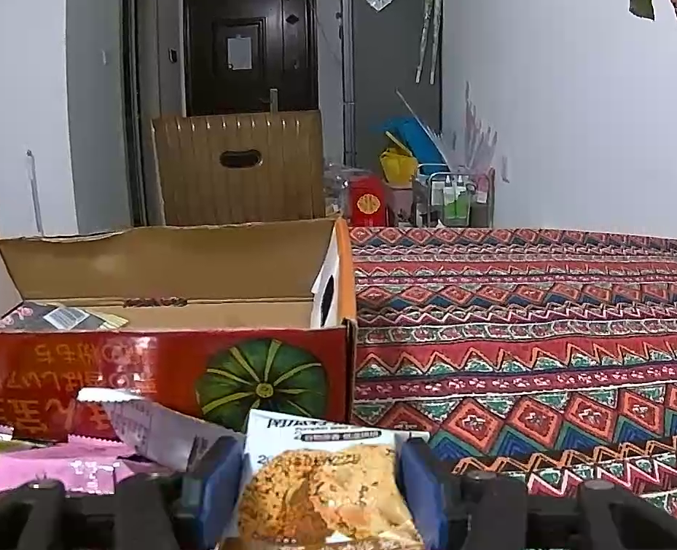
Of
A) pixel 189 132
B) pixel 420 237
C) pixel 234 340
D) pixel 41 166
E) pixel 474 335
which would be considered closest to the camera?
pixel 234 340

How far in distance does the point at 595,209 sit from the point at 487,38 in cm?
113.2

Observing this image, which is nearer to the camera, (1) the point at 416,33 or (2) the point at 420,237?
(2) the point at 420,237

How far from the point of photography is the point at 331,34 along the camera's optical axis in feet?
14.53

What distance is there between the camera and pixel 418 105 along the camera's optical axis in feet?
9.66

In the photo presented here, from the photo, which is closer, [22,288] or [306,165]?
[22,288]

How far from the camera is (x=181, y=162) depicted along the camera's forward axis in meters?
1.16

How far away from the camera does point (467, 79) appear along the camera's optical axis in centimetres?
232.2

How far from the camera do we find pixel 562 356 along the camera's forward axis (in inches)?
13.57

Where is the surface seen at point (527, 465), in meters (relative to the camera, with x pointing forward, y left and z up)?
(0.233, -0.090, -0.088)

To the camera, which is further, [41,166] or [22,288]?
[41,166]

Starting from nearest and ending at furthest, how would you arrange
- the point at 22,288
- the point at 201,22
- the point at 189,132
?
the point at 22,288, the point at 189,132, the point at 201,22

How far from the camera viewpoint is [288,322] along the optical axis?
1.328ft

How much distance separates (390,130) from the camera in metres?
2.72

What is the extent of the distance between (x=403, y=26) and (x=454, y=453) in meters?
2.98

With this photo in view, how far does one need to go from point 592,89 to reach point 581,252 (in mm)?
735

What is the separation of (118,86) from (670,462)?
140.79 inches

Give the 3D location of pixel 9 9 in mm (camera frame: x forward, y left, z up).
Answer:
(2261, 1731, 1474)

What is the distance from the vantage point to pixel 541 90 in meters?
1.48

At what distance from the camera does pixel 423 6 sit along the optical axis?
109.37 inches

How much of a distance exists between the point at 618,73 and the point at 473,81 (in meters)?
1.28

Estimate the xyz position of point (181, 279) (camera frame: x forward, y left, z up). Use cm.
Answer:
(44.5, 13.2, -0.3)

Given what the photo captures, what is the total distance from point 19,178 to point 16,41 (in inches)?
30.11
